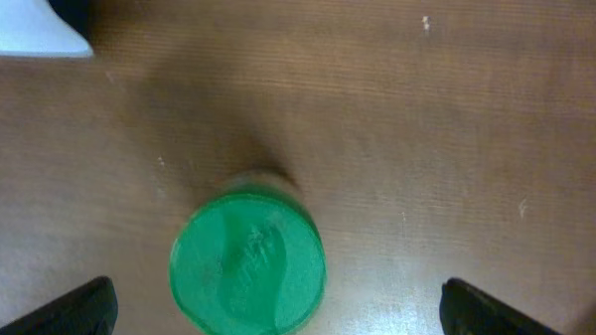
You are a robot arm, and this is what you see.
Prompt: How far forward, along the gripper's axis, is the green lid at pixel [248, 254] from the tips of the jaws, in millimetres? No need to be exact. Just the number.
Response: 30

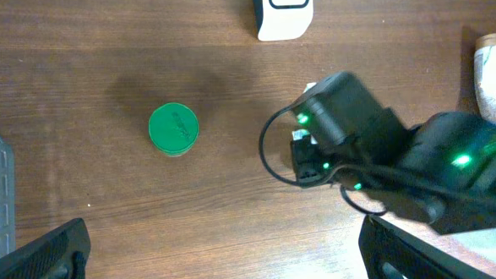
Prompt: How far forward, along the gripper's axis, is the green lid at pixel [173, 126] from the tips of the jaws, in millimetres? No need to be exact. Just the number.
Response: 260

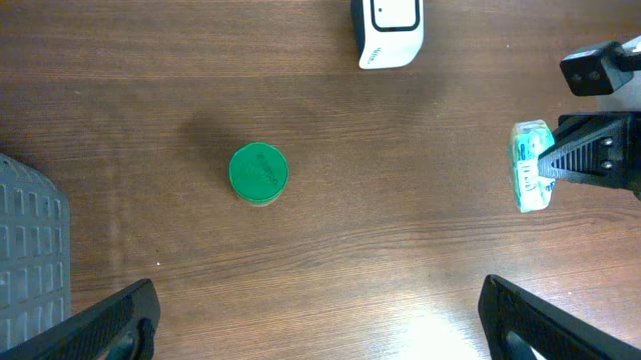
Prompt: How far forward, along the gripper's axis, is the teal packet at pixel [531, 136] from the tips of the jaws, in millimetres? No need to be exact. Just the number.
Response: 218

